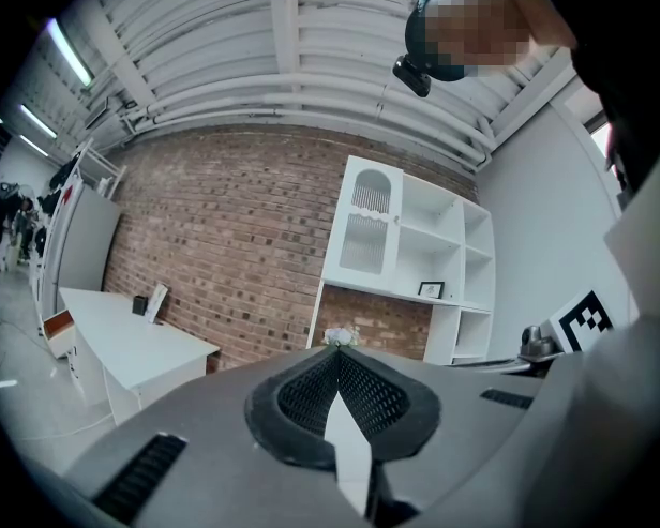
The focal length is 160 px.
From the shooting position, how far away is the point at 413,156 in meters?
1.17

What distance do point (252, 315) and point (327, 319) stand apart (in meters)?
0.44

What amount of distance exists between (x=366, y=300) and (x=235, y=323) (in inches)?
31.64

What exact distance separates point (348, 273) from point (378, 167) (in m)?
0.57

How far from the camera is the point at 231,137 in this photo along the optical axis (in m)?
1.10

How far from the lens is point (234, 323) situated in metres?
0.86

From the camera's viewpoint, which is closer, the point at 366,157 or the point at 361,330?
the point at 361,330

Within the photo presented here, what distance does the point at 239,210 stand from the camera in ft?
3.22

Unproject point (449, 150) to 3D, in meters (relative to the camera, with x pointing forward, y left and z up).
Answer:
(1.031, -1.028, 0.999)

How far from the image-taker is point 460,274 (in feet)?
2.26

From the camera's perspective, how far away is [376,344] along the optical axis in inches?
35.17

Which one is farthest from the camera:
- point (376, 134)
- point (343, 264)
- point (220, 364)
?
point (376, 134)

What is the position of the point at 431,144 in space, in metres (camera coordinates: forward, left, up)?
(1.011, -0.822, 0.997)

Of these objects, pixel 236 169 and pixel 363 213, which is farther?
pixel 236 169

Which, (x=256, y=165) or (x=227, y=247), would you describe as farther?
(x=256, y=165)

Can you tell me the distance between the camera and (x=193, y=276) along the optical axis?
0.89 metres

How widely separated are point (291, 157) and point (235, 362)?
57.00 inches

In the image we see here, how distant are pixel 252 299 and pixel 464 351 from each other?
1.36 m

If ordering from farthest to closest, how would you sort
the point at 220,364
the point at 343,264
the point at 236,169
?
1. the point at 236,169
2. the point at 220,364
3. the point at 343,264

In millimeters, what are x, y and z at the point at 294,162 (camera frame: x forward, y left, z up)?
(1072, 270, 752)

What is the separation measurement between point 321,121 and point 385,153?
0.61 meters

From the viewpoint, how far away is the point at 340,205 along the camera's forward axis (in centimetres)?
68.3

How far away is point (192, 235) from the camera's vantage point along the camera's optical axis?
0.93 metres
